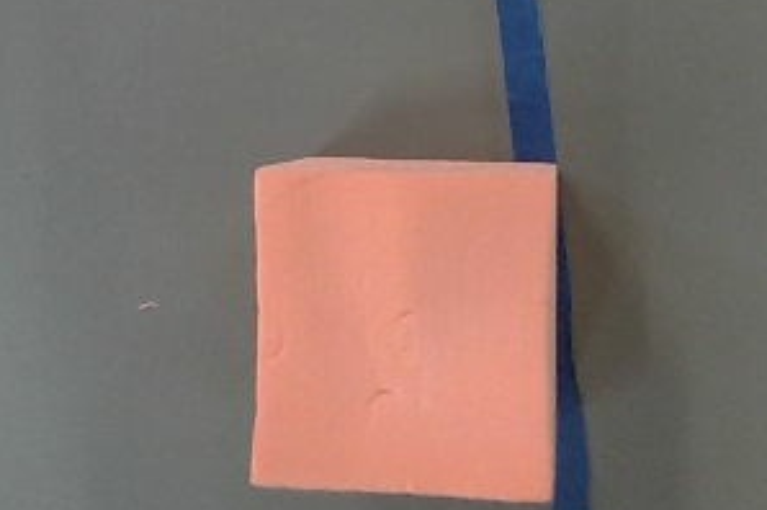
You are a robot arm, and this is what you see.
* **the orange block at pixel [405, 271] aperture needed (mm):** 56
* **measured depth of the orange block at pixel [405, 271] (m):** 0.22
